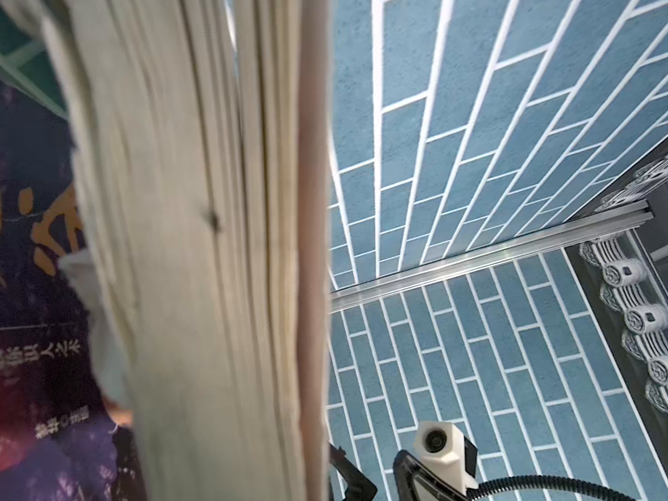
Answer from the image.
The estimated distance from the surface at (375,219) to the surface at (380,361) is 33.7 cm.
Going straight from the surface at (379,304) to the surface at (117,491) covers 68.9 cm.
Seen from the camera, the surface at (507,141) lies at a depth of 43.0 cm.
